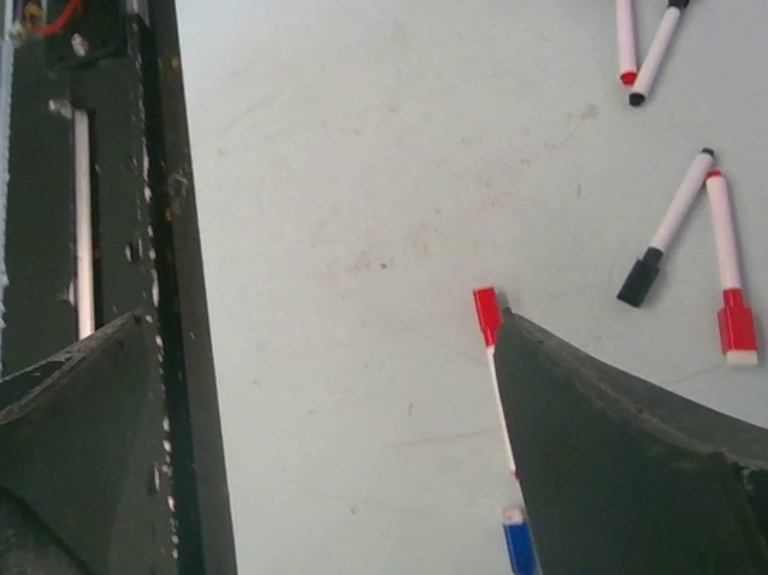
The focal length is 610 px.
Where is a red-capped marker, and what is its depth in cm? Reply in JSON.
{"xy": [737, 332], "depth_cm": 31.0}
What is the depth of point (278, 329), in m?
0.383
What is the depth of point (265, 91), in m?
0.450
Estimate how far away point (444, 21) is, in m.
0.433
